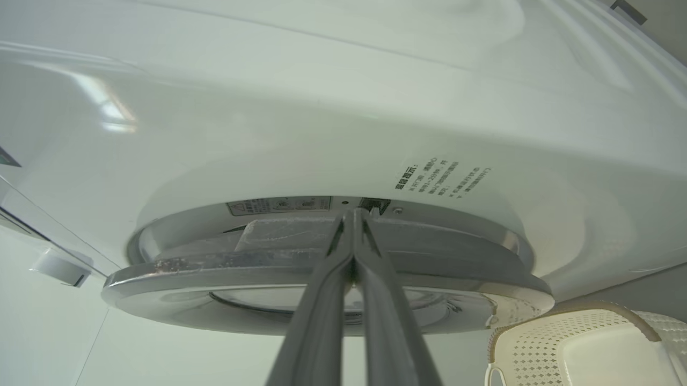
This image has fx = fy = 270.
(1) Estimate the distance between the camera and the spot at pixel column 611, row 359. [mm] A rough figure will do.
Solution: 361 millimetres
